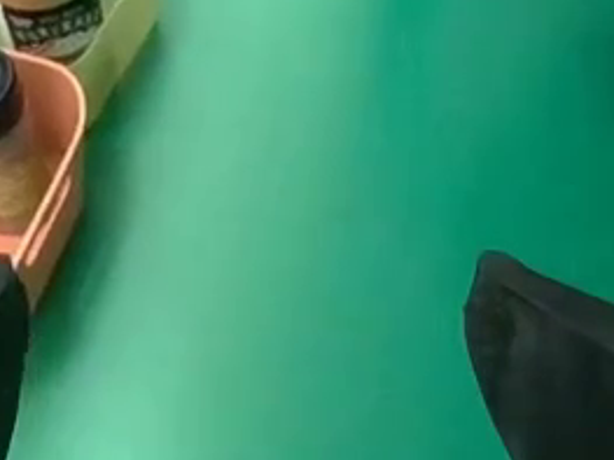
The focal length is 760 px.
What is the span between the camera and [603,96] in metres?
0.470

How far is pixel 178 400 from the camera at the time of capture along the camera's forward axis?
1.195 feet

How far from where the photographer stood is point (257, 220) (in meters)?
0.413

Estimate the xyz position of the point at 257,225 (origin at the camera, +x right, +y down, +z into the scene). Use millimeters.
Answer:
(-28, -3, 412)

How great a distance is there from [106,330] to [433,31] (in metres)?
0.273

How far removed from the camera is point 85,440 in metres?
0.351

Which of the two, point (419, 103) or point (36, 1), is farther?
point (419, 103)

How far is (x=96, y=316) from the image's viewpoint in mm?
379

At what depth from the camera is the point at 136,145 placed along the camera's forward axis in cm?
42.8

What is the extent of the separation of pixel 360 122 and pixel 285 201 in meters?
0.070

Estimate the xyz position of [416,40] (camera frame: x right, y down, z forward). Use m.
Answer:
(0.066, -0.118, 0.481)

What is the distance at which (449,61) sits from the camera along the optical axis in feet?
1.557

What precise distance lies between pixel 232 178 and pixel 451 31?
174mm

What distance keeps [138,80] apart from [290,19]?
0.106m

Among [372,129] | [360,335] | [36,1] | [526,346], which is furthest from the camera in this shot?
[372,129]

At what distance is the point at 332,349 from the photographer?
384 mm

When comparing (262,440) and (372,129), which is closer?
(262,440)

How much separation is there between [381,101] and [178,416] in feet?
0.710

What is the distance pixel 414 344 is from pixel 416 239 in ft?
0.190

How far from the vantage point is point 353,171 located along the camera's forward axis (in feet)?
1.420

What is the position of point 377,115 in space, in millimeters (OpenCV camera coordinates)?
(39, -67, 451)

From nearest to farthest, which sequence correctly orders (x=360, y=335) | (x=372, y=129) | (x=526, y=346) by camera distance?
(x=526, y=346), (x=360, y=335), (x=372, y=129)
